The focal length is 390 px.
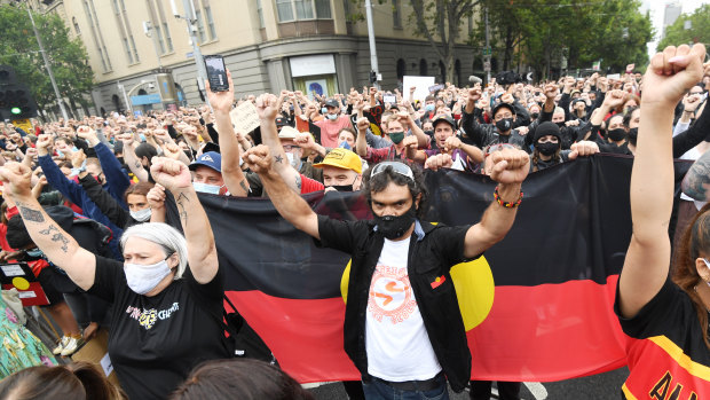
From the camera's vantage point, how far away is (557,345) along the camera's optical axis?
2.43m

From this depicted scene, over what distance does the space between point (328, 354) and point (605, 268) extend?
1.88 metres

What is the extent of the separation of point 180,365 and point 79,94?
152 feet

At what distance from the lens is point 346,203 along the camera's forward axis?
2.58m

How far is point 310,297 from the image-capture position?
2.62 metres

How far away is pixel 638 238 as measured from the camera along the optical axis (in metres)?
1.34

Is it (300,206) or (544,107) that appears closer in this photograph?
(300,206)

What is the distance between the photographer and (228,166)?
2.77m

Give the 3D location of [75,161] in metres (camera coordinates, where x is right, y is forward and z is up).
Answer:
(-3.72, 5.13, 0.52)

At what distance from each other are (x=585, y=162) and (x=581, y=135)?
2.23 metres

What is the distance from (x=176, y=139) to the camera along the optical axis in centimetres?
897

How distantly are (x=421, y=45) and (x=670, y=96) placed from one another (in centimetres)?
3323

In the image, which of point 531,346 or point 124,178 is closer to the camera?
point 531,346

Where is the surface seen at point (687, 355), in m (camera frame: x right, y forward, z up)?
(1.15, 1.34, -0.54)

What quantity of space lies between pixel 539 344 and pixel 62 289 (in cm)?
405

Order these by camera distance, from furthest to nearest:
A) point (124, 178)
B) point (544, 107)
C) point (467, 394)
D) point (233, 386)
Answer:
point (544, 107), point (124, 178), point (467, 394), point (233, 386)

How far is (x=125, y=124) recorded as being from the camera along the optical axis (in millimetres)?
11242

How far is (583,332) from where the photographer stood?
2.41 m

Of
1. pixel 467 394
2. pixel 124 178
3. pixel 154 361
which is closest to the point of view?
pixel 154 361

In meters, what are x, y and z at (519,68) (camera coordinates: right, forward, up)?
(18.89, 44.38, 15.14)

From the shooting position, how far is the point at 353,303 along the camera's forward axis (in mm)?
2051

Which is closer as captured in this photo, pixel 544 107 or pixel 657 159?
pixel 657 159

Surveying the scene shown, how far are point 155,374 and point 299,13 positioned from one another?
78.0 feet
